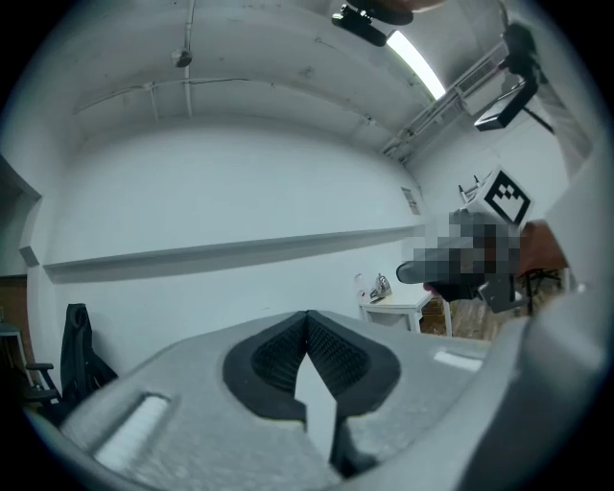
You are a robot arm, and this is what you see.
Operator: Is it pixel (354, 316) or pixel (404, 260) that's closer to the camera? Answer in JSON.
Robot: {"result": "pixel (354, 316)"}
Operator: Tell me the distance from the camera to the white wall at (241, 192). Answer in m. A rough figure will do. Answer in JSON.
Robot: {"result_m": 1.0}
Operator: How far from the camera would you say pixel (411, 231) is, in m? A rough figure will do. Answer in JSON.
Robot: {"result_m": 2.1}
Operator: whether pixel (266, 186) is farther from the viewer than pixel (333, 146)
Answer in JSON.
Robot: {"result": false}
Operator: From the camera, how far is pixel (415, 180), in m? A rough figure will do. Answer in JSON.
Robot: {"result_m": 2.6}
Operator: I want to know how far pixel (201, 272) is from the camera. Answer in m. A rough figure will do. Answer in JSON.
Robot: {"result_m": 0.9}
